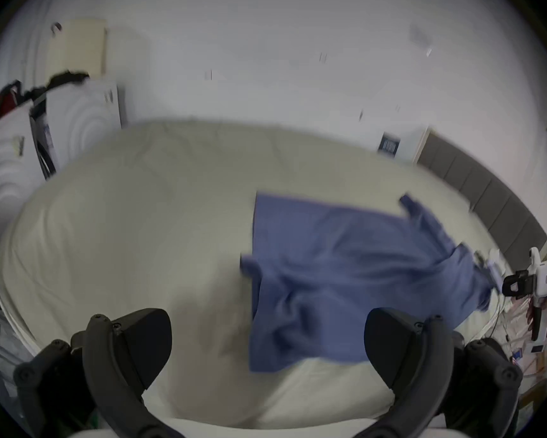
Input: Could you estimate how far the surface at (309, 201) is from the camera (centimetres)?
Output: 39.0 cm.
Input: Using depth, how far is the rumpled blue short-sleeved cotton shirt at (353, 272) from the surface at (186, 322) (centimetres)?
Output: 25.2 cm.
